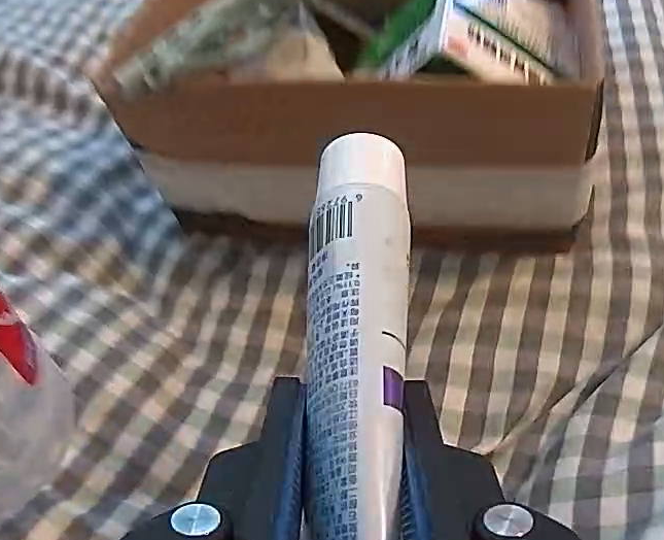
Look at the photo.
please estimate depth for the cardboard box @ column 224, row 128
A rough figure will do. Answer: 26 centimetres or so.
Find the white printed tube. Give the pixel, then the depth in cm. Answer: column 355, row 365, 10 centimetres
Judging from the image, how far is the spot at pixel column 334, row 287 from the spot at pixel column 94, row 130? A rough figure will do. Answer: approx 32 centimetres
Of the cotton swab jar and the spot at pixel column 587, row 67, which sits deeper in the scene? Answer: I don't see the cotton swab jar anywhere in the frame.
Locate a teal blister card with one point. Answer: This image doesn't seem to have a teal blister card in it.
Tell me the distance from the viewpoint to the spot at pixel column 382, row 487. A rough figure will do. Answer: Roughly 10 centimetres.
